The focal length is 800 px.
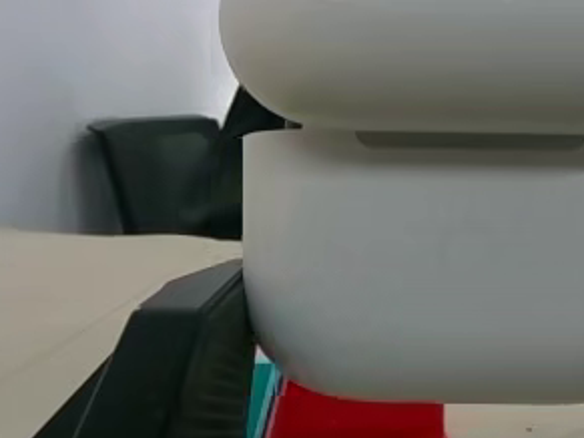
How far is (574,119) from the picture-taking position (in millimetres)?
76

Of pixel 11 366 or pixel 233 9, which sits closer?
pixel 233 9

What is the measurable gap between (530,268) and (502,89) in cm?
2.0

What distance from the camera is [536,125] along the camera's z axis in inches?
3.05

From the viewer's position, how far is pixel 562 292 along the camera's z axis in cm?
8.2

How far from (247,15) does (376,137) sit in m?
0.02

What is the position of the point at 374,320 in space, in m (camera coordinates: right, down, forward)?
(0.009, 0.011, 0.087)

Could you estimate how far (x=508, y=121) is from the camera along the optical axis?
0.08m

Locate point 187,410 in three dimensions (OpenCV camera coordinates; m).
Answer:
(-0.009, 0.017, 0.071)

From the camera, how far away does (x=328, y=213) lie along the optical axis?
87 millimetres

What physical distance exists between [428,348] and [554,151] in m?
0.03

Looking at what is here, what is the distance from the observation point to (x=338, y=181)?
8.6 centimetres

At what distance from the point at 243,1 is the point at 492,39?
2.5 centimetres

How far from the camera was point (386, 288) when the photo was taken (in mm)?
86

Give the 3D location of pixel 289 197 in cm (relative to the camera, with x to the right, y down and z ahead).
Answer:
(0.0, -0.2, 8.8)

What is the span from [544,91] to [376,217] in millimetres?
23

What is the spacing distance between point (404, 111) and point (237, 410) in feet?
0.12

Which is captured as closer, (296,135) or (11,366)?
(296,135)

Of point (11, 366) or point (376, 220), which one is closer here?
point (376, 220)

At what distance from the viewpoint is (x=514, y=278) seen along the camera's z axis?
0.273ft

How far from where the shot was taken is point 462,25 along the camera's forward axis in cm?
7.3
